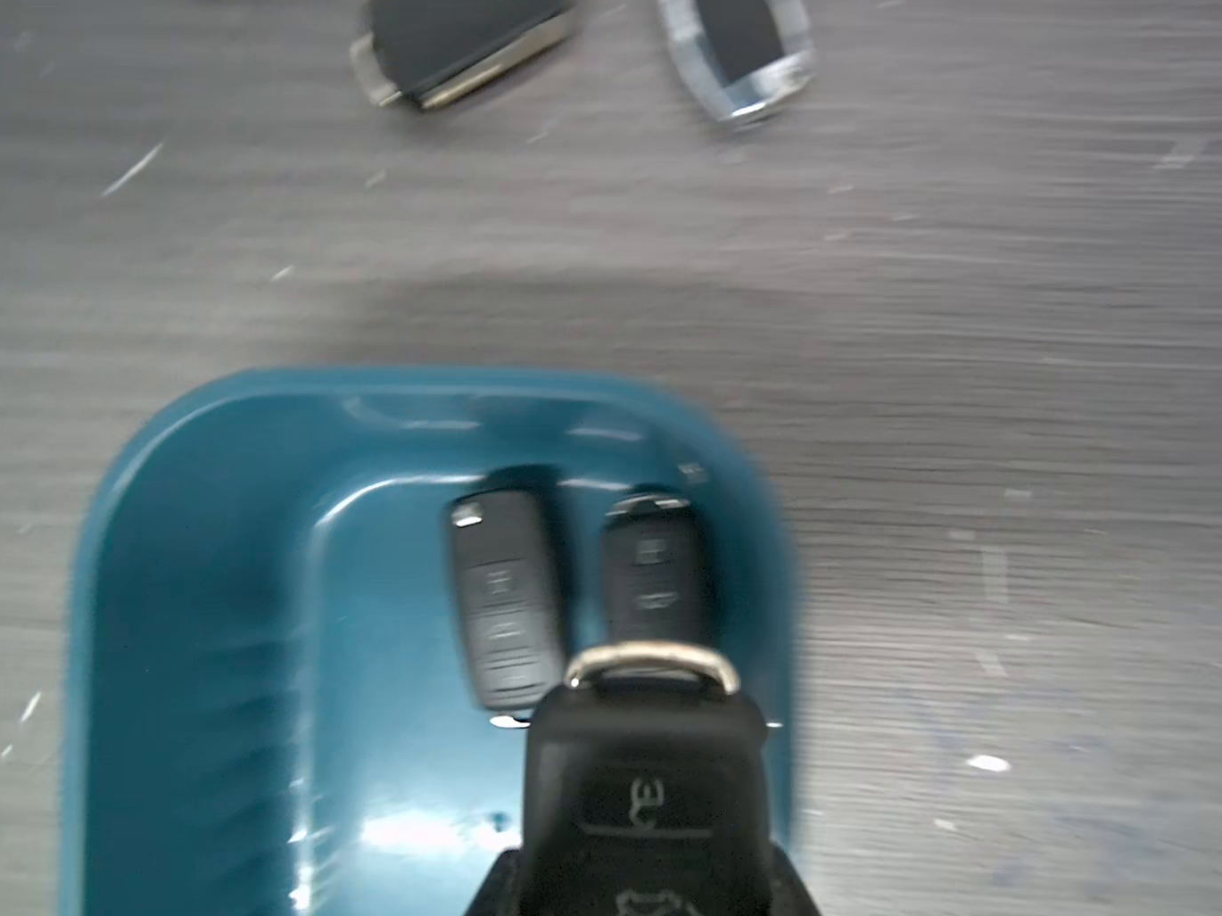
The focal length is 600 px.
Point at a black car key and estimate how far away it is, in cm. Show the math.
Location: (502, 550)
Edge pixels: (459, 605), (559, 593)
Apparent span = sqrt((559 - 459)^2 + (605 - 593)^2) = 101 px
Real span: about 2.9 cm
Depth = focal length * real span / apparent span = 600 * 2.9 / 101 = 17.2 cm
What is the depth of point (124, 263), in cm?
20.2
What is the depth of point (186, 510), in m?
0.147
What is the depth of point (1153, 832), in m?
0.187
